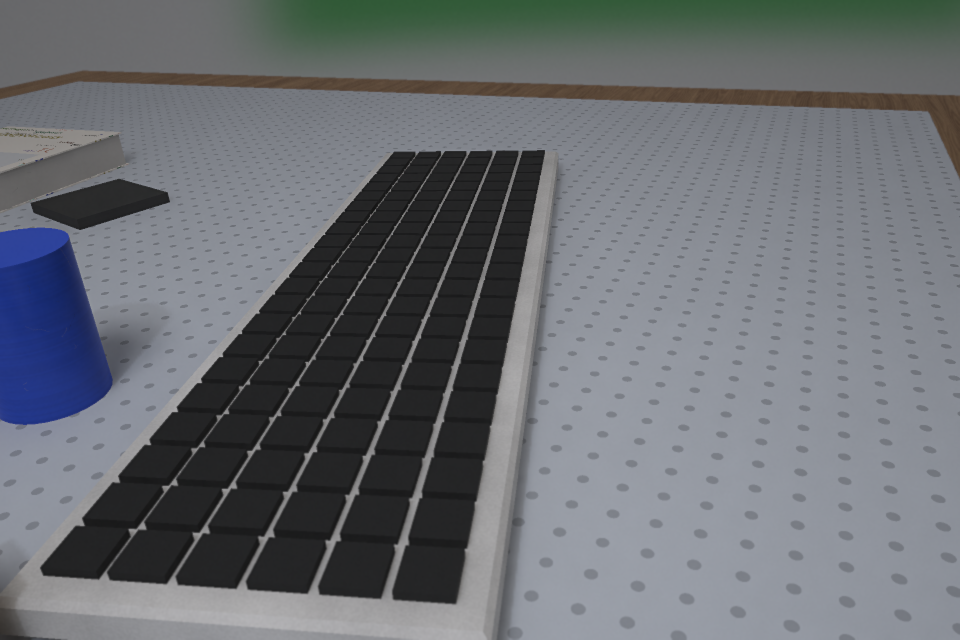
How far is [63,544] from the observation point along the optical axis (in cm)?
21.0

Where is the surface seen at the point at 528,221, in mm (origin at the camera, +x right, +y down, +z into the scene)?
(27, -54, 422)

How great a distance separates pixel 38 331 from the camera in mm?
281

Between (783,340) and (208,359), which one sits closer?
(208,359)

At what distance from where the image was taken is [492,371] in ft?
0.92

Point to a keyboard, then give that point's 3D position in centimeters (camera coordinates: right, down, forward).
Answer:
(332, 436), at (-4.8, 3.8, 25.0)

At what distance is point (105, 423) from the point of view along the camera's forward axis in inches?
11.53

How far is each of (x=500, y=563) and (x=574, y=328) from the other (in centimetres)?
15.8

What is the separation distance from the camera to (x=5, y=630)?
0.20 metres

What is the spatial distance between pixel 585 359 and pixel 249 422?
0.450 ft

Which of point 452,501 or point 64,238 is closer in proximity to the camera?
point 452,501

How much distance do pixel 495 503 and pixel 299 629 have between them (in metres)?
0.06

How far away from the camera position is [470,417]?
10.07 inches

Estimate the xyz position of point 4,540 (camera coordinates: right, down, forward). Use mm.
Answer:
(-147, 68, 237)

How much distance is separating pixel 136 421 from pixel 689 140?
1.591 ft

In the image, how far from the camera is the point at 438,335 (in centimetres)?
30.9

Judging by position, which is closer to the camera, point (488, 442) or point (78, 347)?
point (488, 442)

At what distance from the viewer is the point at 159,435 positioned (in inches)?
10.01
